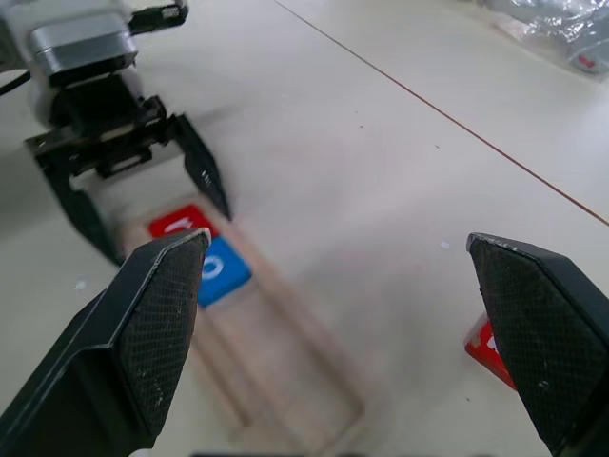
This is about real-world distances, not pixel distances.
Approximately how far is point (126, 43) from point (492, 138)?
0.250 metres

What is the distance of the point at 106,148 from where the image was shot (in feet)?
0.703

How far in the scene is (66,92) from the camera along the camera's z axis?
0.182m

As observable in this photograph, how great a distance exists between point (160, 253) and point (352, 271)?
14.7 centimetres

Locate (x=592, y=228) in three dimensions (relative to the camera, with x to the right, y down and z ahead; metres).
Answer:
(0.178, 0.001, 0.226)

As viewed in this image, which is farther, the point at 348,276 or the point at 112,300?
the point at 348,276

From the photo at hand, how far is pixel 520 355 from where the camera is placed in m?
0.078

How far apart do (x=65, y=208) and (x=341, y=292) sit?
15.7 centimetres

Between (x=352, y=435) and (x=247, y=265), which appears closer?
(x=352, y=435)

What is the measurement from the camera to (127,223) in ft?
0.752

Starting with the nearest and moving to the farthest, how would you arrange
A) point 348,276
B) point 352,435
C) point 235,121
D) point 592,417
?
point 592,417 → point 352,435 → point 348,276 → point 235,121

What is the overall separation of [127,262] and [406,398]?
5.57 inches

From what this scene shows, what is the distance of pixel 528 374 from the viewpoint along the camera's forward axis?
0.246 feet

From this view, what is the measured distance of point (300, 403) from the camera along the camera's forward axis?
0.164m

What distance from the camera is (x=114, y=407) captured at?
6.0 centimetres

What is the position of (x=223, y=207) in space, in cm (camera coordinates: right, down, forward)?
(-4.7, -1.3, 23.1)

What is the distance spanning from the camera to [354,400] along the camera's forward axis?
0.545 feet

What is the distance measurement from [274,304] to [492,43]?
353 mm

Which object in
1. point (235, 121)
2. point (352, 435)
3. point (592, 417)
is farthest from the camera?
point (235, 121)

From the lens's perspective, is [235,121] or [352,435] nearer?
[352,435]

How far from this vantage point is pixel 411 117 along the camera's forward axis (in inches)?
11.70

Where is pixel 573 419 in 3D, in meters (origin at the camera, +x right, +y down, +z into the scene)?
(0.046, 0.032, 0.063)

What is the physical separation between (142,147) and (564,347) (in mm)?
231
